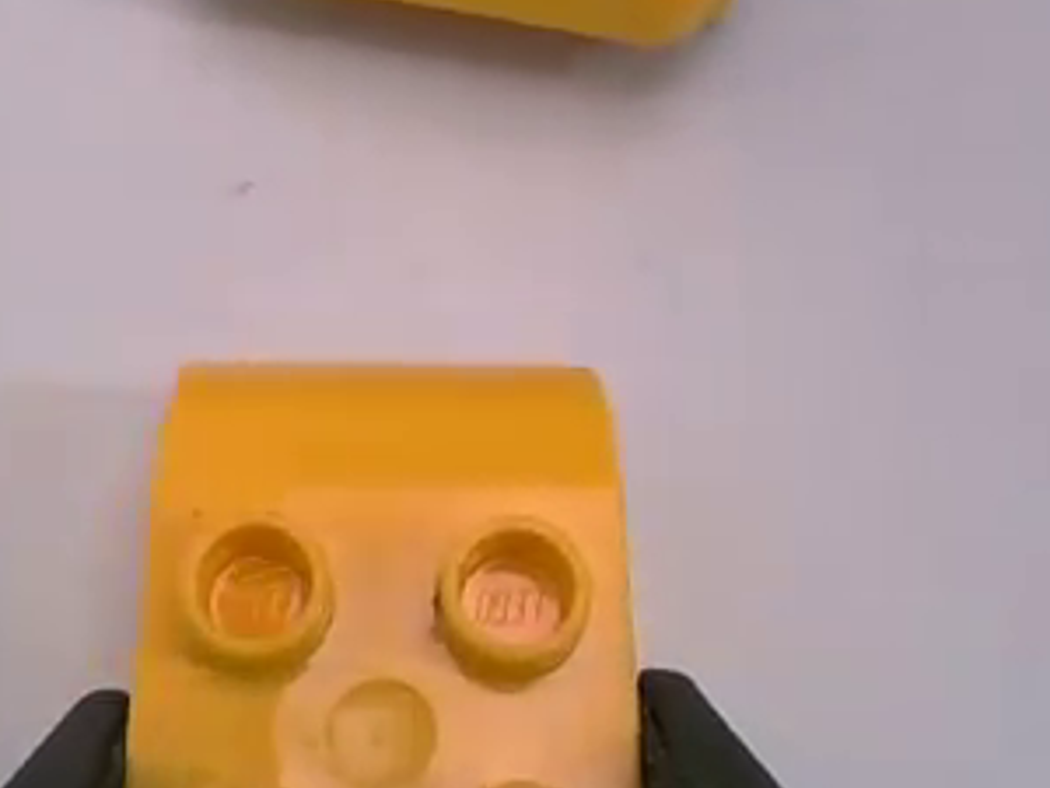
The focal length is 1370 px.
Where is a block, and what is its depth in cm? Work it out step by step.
Location: (383, 730)
Edge pixels: (131, 731), (635, 731)
Size in the image = 635 - 131 = 504 px
True size ≈ 3.1 cm
Distance from the camera = focal length × true size / size in the image = 1370 × 3.1 / 504 = 8.4 cm
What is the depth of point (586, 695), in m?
0.086
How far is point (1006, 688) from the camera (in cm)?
12.1
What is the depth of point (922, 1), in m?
0.154
